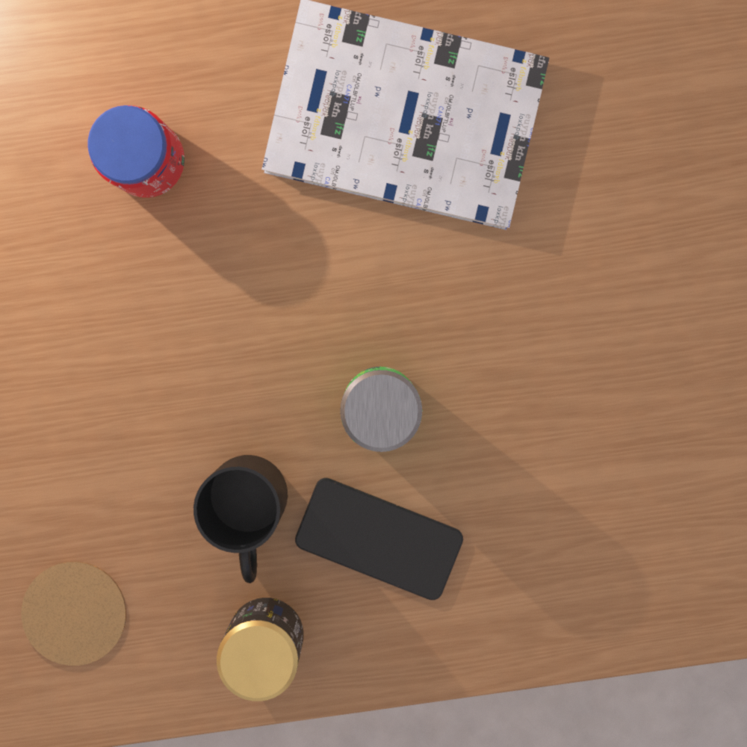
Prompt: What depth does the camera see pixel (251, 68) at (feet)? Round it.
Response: 4 feet

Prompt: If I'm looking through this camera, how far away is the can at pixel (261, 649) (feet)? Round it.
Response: 4 feet

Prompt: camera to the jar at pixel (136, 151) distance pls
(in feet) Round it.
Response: 4 feet

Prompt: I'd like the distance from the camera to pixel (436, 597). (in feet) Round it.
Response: 4 feet

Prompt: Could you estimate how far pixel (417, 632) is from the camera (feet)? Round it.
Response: 4 feet

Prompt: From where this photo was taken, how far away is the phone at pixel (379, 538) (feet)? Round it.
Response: 4 feet

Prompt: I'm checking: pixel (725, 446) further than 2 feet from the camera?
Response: yep

